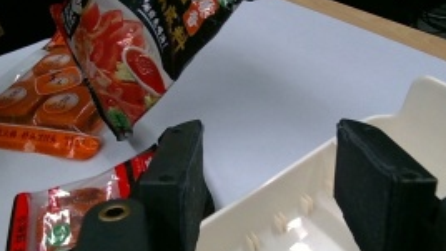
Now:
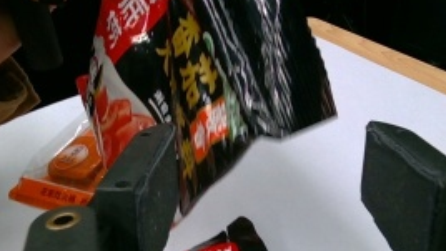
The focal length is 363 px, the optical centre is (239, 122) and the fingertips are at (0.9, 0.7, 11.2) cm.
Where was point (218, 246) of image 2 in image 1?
[150, 154]
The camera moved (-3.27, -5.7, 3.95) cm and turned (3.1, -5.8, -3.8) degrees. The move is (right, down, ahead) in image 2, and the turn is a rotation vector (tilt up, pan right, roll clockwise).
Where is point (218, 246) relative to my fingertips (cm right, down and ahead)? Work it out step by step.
Match in image 1: (150, 154)
Lens distortion: small
With the camera's turn undone = (150, 154) rotated by (-3.1, 5.8, 3.8) degrees = (185, 168)
Shift in y = 168 - 246 = -78 px
Pixels from centre = 168 - 122 = 46 px
Depth = (focal length · move down - pixels from centre · move ahead) / shift = (363 · (-5.7) - 46 · 3.95) / (-78) = (-2069.1 - 181.7) / (-78) = -2250.8 / (-78) = 28.9 cm
Right of the camera = (x - centre x) · depth / focal length = (218 - 239) · 28.9 / 363 = -1.7 cm
Down from the camera = (y - centre y) · depth / focal length = (246 - 122) · 28.9 / 363 = 9.9 cm
From the fingertips = (right, down, depth) - fingertips = (-1.7, 9.9, 28.9) - (0.9, 0.7, 11.2) = (-2.6, 9.2, 17.7) cm
Is that point where the fingertips would close? no
